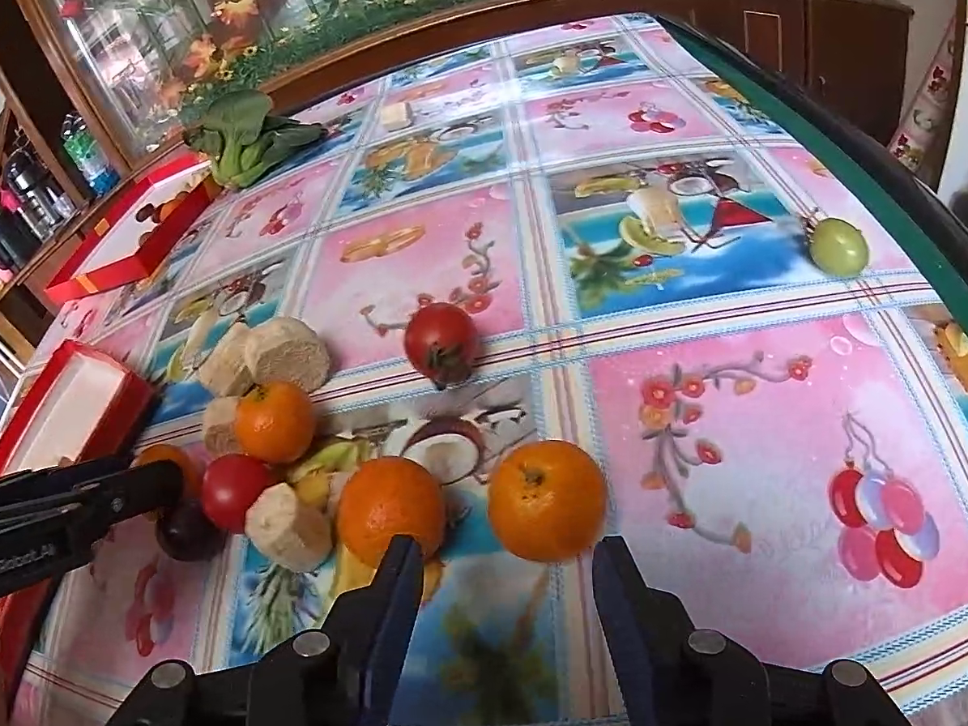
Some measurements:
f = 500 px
Would sliding the tomato at x=440, y=339 rightward in the image start closing the horizontal gap to the beige cut chunk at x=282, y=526?
Answer: no
If the picture loses rows of pixels from its top, does the beige cut chunk outlast the green fruit at x=836, y=244?
Answer: yes
Suppose a detector swapped the horizontal pixel positions of the beige cut chunk and the green fruit at x=836, y=244, with x growing rightward. Would the x-value it gives the beige cut chunk be too small or too large?
Answer: too large
In which direction, leftward or rightward from the camera, would a sideways sweep of the orange at x=547, y=497 bring it into contact with the green fruit at x=836, y=244?
Answer: rightward
